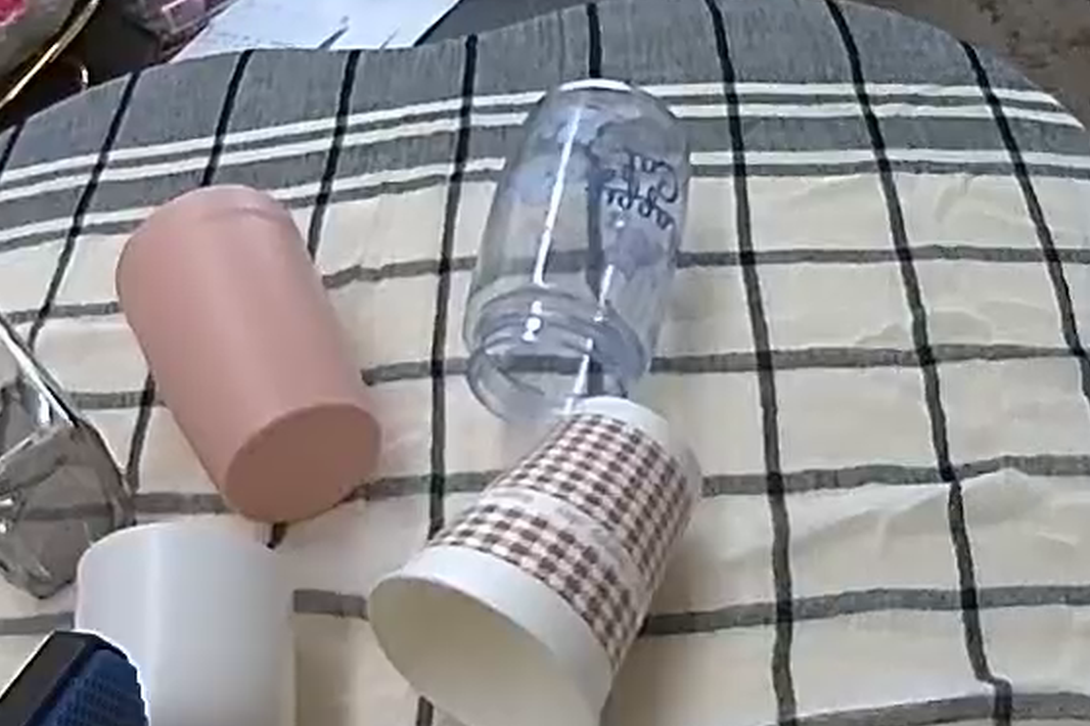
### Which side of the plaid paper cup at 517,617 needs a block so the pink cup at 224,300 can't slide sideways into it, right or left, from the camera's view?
left

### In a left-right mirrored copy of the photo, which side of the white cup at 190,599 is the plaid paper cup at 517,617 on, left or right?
left

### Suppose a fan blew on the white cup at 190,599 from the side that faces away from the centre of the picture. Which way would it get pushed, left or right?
right

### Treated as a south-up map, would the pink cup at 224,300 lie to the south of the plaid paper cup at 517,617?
yes

